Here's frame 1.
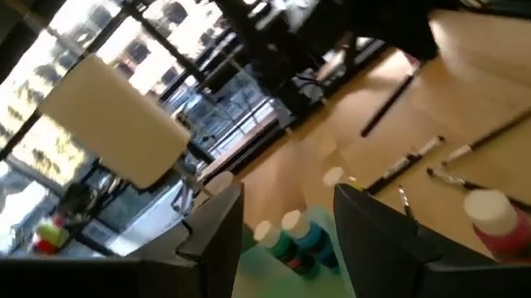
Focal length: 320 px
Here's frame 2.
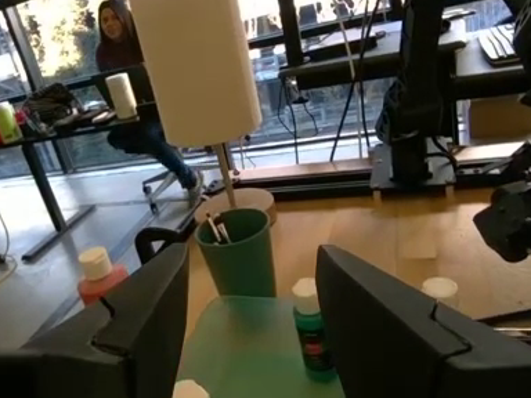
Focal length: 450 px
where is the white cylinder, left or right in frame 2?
left

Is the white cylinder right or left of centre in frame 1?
right

